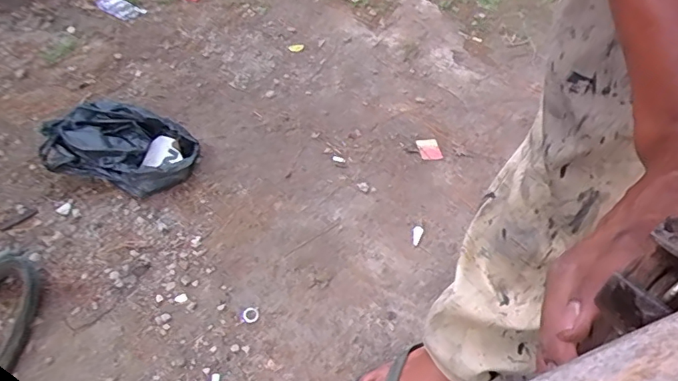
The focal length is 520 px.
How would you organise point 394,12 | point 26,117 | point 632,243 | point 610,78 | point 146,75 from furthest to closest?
point 394,12
point 146,75
point 26,117
point 610,78
point 632,243

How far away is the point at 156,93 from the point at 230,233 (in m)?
0.448

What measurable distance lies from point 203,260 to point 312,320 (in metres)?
0.214

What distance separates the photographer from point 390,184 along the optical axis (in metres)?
1.012

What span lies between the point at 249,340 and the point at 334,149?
442mm

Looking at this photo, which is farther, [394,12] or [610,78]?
[394,12]

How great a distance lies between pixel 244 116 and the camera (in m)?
1.112

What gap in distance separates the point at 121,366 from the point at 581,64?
0.699 metres

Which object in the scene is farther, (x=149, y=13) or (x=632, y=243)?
(x=149, y=13)

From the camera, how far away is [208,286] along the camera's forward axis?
0.839m

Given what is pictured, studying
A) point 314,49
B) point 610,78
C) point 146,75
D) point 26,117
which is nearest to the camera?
point 610,78

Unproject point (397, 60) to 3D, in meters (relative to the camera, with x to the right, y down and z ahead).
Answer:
(0.149, -0.330, 1.326)

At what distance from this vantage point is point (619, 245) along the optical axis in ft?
0.688

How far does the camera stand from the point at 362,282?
2.773 ft

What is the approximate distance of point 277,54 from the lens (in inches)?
51.70

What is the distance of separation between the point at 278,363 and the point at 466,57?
0.948 meters

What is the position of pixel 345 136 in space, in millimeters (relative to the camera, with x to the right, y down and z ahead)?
(13, -113, 1100)

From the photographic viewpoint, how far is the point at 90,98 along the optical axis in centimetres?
114.5

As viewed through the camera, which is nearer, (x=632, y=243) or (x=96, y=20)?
(x=632, y=243)

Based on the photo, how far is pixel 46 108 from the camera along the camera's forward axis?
3.622 ft

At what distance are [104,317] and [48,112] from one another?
53.3 centimetres

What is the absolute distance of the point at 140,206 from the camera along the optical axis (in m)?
0.943

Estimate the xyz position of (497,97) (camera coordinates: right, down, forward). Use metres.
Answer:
(0.383, -0.224, 1.253)
